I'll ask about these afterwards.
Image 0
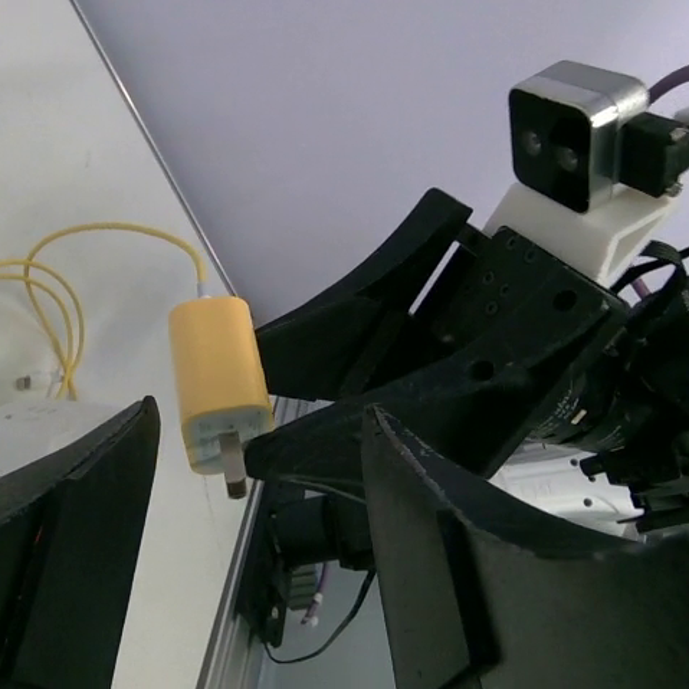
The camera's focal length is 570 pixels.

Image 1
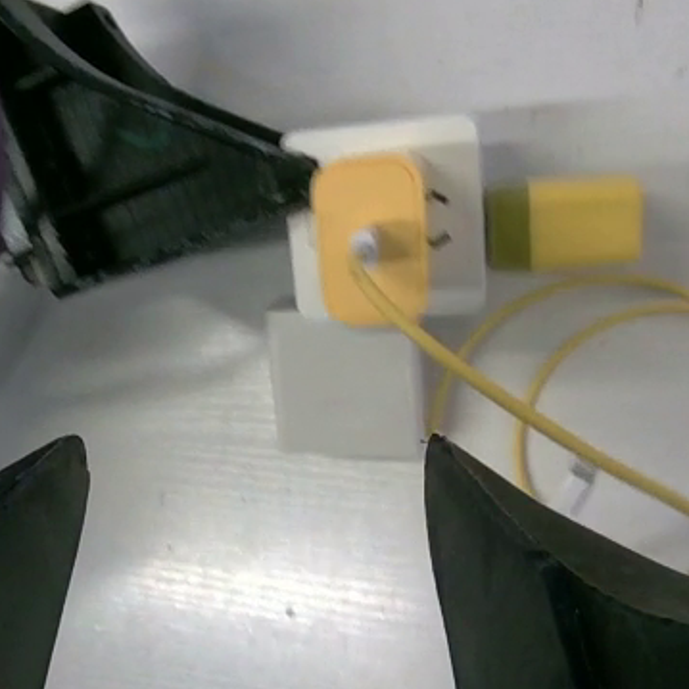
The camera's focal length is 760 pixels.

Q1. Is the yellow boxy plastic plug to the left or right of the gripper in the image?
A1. right

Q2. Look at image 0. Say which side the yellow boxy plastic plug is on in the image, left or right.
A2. left

